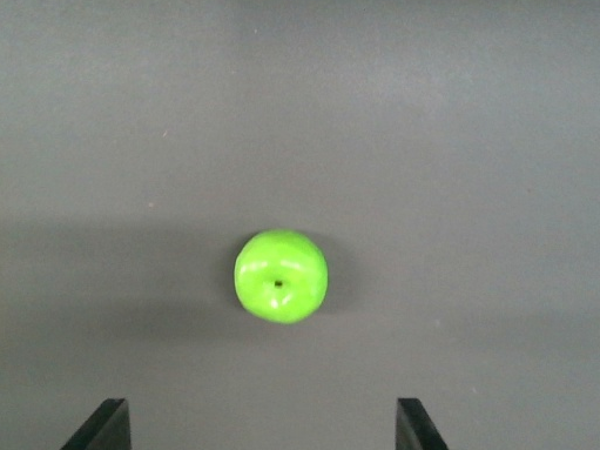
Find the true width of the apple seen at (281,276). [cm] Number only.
7.4
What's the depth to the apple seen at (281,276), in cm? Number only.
34.5
